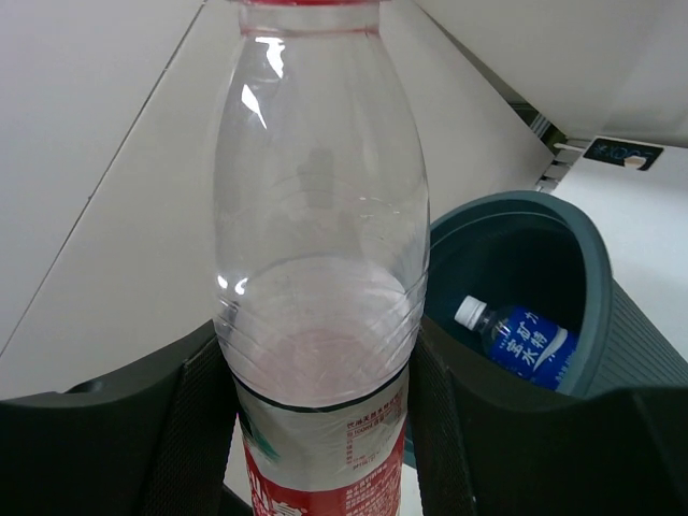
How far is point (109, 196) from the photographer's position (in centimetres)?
52.8

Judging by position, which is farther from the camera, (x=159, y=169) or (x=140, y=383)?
(x=159, y=169)

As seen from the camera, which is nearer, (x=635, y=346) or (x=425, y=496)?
(x=425, y=496)

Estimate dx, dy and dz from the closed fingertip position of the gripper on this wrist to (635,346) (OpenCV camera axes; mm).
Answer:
(198, 38, 125)

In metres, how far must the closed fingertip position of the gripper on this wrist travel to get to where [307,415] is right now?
0.053

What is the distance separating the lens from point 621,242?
508 millimetres

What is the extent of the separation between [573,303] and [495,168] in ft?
1.211

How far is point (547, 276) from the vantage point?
40.1 cm

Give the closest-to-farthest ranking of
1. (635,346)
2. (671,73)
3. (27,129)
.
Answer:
(635,346), (671,73), (27,129)

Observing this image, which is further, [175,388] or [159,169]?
[159,169]

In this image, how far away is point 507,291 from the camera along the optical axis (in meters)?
0.431

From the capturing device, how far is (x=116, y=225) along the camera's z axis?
0.544m

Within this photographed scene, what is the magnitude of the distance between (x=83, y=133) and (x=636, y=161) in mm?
693

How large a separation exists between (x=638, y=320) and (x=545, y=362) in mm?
78

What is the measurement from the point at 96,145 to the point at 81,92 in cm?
5.9

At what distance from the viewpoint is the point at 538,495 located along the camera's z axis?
0.169 feet

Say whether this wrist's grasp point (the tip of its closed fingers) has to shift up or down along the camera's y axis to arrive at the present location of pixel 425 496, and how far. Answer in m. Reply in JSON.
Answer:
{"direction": "down", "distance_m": 0.042}

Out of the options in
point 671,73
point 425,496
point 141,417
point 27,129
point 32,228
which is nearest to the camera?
point 141,417

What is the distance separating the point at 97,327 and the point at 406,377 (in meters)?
0.595

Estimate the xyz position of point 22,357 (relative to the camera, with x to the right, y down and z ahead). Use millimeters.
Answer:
(-436, 126, 563)

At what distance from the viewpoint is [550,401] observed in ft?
0.220

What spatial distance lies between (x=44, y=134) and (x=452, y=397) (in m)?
0.572

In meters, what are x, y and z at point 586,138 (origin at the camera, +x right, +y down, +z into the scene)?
(0.378, -0.197, 0.652)

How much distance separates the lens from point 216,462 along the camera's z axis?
0.351 feet

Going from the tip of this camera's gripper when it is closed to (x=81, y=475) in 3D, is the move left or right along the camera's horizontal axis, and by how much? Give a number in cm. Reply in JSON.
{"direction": "left", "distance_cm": 3.0}

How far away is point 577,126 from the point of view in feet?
2.068

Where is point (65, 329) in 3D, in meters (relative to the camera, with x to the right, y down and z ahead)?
(-0.382, 0.089, 0.569)
